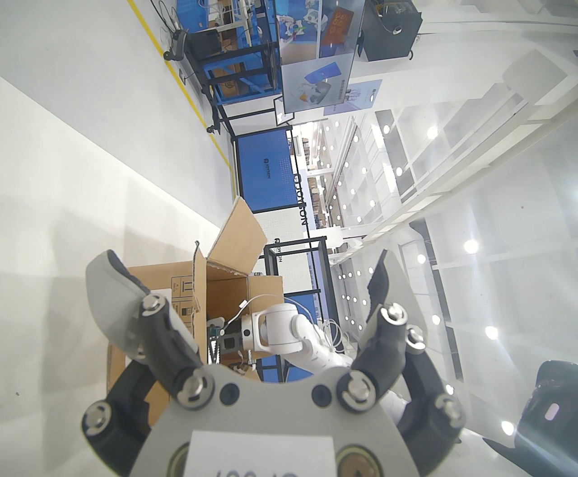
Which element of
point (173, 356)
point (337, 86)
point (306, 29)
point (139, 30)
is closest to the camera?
point (173, 356)

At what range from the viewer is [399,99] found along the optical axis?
348.0 centimetres

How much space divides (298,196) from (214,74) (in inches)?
76.80

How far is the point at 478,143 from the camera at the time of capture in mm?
3652

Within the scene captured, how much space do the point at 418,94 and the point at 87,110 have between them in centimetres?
443.5

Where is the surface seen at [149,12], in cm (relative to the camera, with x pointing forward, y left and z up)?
(161.8, 105.8, 191.4)

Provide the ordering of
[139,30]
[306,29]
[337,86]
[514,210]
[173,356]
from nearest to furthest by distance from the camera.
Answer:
[173,356], [139,30], [306,29], [337,86], [514,210]

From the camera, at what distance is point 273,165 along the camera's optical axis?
12.004ft

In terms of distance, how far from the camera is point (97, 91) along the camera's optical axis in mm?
1074

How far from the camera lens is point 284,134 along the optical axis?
375.1 centimetres

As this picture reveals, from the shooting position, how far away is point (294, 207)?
350.2 centimetres

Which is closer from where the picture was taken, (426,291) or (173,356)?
(173,356)

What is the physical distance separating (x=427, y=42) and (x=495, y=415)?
6.95 metres

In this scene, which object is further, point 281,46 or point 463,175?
point 463,175

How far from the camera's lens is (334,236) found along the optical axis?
5816mm

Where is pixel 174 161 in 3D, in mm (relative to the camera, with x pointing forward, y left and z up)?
(1806, 861, 679)

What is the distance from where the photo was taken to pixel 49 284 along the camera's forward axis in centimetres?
25.0

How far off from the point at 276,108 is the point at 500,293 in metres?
5.18

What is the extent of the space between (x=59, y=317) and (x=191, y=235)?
41.0 cm

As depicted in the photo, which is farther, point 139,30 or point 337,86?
point 337,86

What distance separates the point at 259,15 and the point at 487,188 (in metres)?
4.86

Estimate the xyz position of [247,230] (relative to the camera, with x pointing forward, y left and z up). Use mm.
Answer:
(458, 60, 25)

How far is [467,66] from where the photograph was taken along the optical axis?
2.91m
